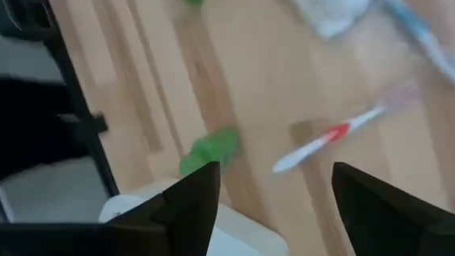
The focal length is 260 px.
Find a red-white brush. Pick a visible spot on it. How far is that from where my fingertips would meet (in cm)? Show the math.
Where the fingertips would meet: at (276, 171), depth ≈ 10.9 cm
Red-white brush: at (401, 94), depth ≈ 25.0 cm
Ahead = object depth − fingertip depth = 25.0 − 10.9 = 14.1 cm
Right of the fingertips ≈ 13.5 cm
Down from the fingertips ≈ -5.0 cm
Distance = √(ahead² + right² + down²) = √(14.1² + 13.5² + (-5.0)²) = 20.2 cm
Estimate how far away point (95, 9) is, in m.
0.30
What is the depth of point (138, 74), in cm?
30.0
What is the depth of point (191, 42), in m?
0.28
